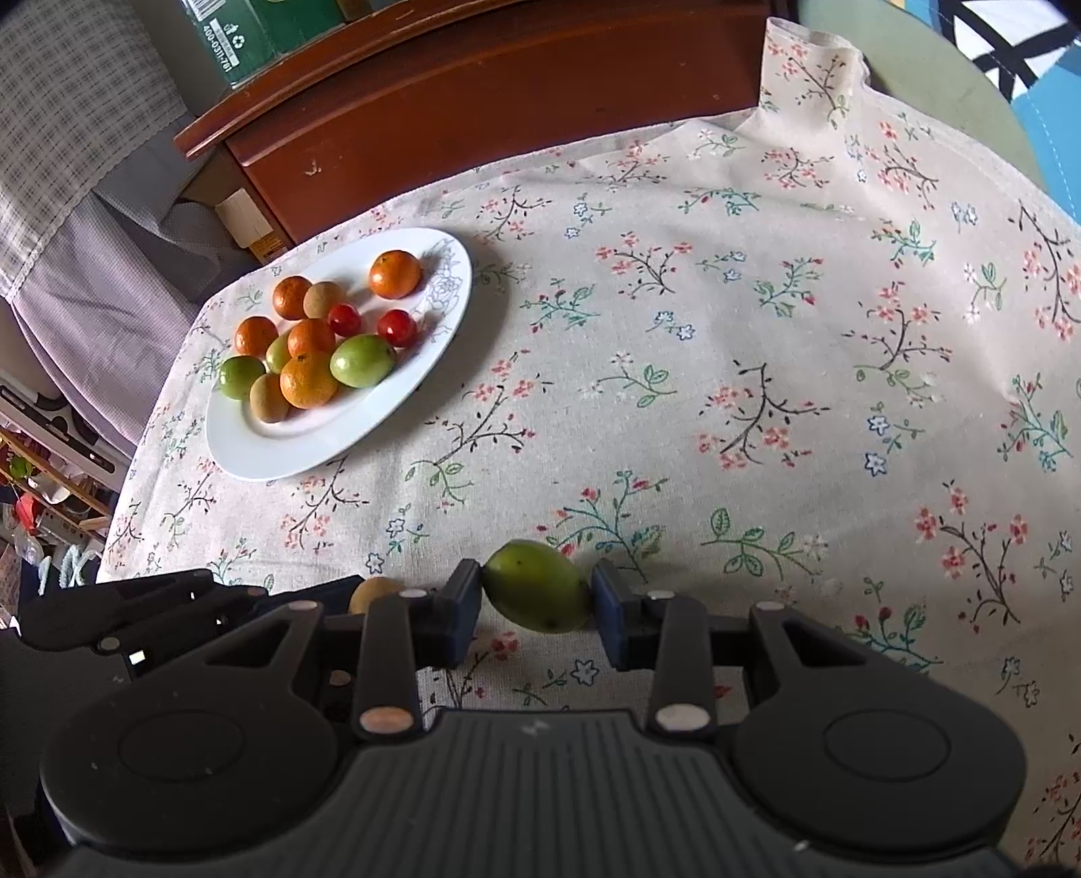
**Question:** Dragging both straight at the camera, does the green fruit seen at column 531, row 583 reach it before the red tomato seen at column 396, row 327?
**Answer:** yes

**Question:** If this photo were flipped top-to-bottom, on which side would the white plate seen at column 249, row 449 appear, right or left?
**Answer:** left

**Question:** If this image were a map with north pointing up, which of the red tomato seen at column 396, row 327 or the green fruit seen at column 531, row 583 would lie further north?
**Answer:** the red tomato

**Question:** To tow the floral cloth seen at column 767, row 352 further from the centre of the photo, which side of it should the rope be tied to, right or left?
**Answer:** right

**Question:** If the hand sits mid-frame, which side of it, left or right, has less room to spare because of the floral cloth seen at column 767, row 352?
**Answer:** right

